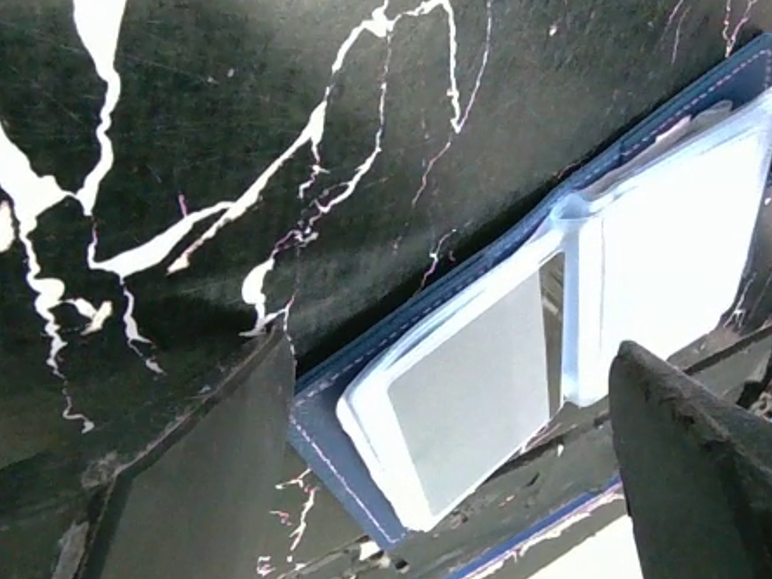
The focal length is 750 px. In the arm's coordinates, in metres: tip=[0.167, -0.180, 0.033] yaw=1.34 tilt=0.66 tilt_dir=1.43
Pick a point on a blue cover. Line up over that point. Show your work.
Blue cover: pixel (741, 77)
Where the gripper would land: (386, 279)
Gap right in the image ~ 0.111 m
Gap up in the image ~ 0.007 m
Image right, in the arm's axes = (cos(yaw), sin(yaw)) = (cos(1.34), sin(1.34)) = (0.229, 0.973)
Image up, in the arm's axes = (-sin(yaw), cos(yaw)) = (-0.973, 0.229)
Move = gap right * image right + gap up * image up = 0.111 * (0.229, 0.973) + 0.007 * (-0.973, 0.229) = (0.019, 0.110) m
New position = tip + move = (0.167, -0.180) + (0.019, 0.110) = (0.186, -0.070) m
Distance to move = sqrt(0.019**2 + 0.110**2) = 0.112 m
Lined up before the move (within 0.02 m)? 0.112 >= 0.02, so no
